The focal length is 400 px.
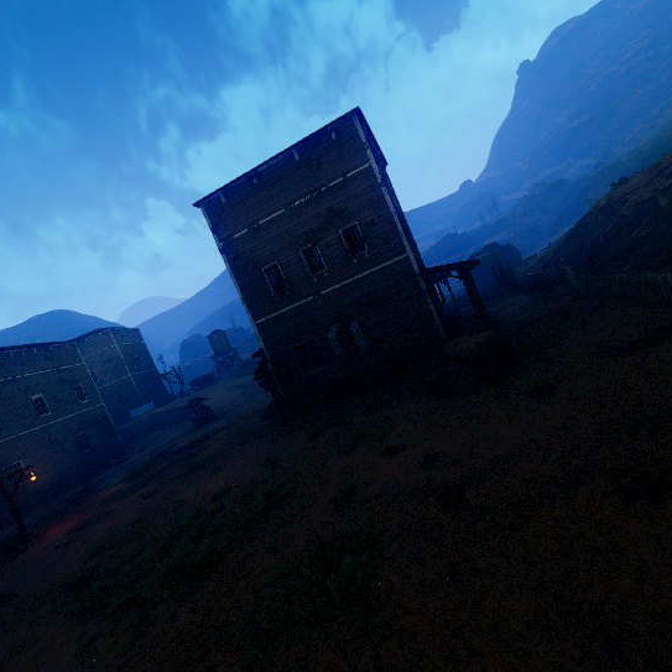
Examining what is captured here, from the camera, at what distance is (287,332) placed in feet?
60.7

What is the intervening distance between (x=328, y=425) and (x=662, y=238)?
50.8 feet

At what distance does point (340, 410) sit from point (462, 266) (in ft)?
25.0

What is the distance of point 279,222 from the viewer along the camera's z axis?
17814mm

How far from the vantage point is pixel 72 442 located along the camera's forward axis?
31421 millimetres

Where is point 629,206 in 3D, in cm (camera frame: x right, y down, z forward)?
(1852, -819, 2489)

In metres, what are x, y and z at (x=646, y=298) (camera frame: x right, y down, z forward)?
(9.98, -1.19, 12.59)

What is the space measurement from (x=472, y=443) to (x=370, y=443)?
135 inches

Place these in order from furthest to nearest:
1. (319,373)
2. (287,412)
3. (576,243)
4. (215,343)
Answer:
(215,343)
(576,243)
(287,412)
(319,373)

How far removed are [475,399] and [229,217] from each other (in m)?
13.5

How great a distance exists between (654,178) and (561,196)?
6021 cm

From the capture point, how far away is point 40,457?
93.3 feet

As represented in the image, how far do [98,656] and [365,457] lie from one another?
21.0 ft

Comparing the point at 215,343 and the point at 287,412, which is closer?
the point at 287,412

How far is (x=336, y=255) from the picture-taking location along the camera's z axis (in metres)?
17.4

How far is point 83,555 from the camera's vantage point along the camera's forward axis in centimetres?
1256

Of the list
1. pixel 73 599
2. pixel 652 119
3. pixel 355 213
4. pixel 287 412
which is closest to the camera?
pixel 73 599

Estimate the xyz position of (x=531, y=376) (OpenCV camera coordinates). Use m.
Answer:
(5.48, 1.15, 10.98)

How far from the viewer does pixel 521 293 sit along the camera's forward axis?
27.7 metres

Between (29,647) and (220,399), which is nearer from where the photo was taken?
(29,647)

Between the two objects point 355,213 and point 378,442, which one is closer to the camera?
point 378,442

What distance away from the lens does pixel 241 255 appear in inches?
730

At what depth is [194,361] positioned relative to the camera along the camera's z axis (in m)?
75.4
